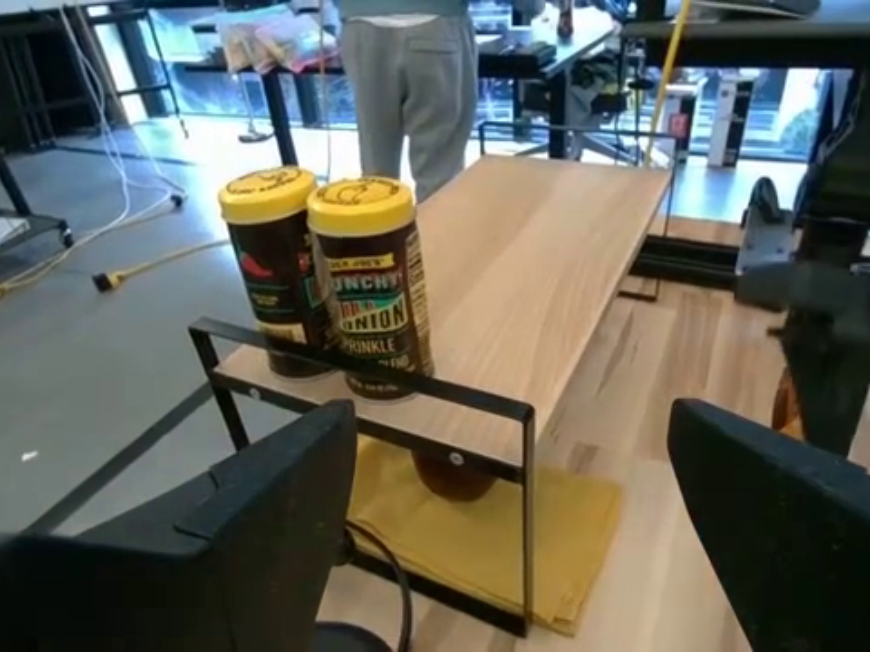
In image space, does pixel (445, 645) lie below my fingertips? Yep.
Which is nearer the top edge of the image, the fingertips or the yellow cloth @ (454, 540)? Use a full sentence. The fingertips are closer to the top edge than the yellow cloth @ (454, 540).
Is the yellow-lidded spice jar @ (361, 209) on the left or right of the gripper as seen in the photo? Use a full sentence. The side of the gripper that the yellow-lidded spice jar @ (361, 209) is on is the left.
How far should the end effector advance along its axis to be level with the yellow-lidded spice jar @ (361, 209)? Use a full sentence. Ignoring sideways offset, the yellow-lidded spice jar @ (361, 209) is ahead of the fingertips along the gripper's pointing direction by 15.9 cm.
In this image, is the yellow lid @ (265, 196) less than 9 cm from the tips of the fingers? Nope.
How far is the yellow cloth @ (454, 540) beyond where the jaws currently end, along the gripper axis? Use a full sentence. The fingertips would come level with the yellow cloth @ (454, 540) after a forward move of 23.3 cm.
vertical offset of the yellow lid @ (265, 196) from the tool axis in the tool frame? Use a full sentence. The up/down offset of the yellow lid @ (265, 196) from the tool axis, in the gripper's frame, is 2.2 cm up.
